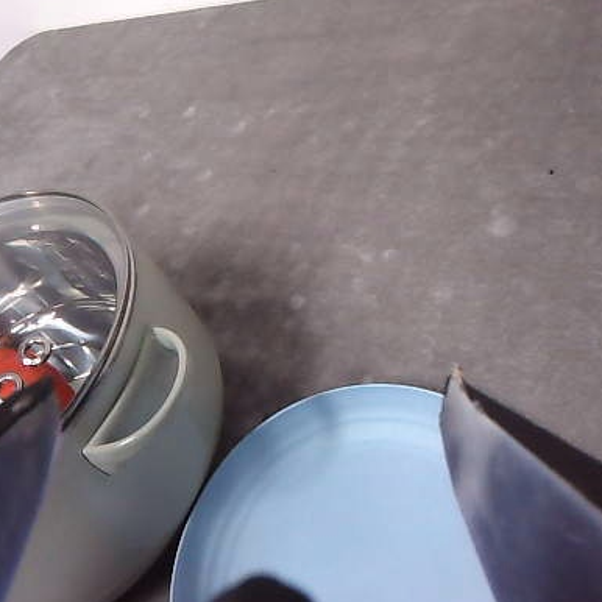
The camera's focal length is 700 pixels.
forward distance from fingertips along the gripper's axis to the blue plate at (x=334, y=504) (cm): 20
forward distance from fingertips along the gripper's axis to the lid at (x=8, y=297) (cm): 32
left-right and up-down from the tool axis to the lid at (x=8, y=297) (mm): left by 164, down by 125
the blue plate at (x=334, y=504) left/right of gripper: right
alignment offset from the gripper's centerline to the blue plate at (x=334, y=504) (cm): right by 5, down by 19
